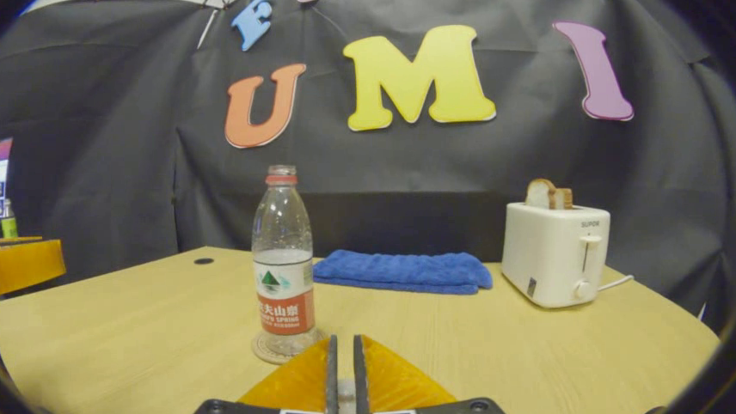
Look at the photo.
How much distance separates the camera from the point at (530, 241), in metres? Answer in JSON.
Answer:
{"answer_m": 0.43}
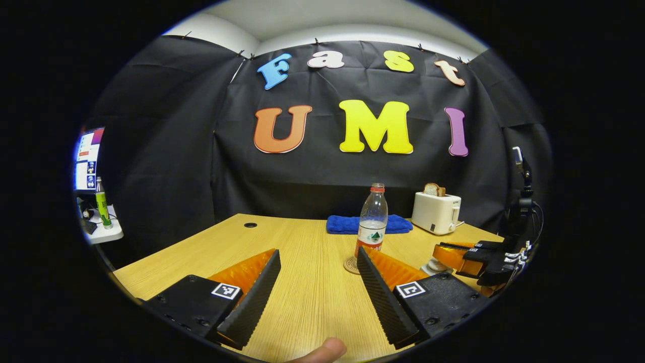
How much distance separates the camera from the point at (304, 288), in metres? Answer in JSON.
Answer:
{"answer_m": 0.23}
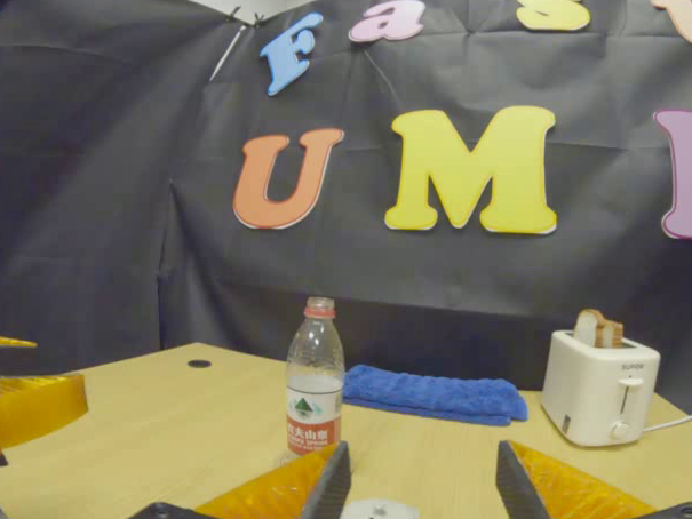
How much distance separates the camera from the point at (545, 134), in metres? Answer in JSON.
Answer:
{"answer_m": 0.67}
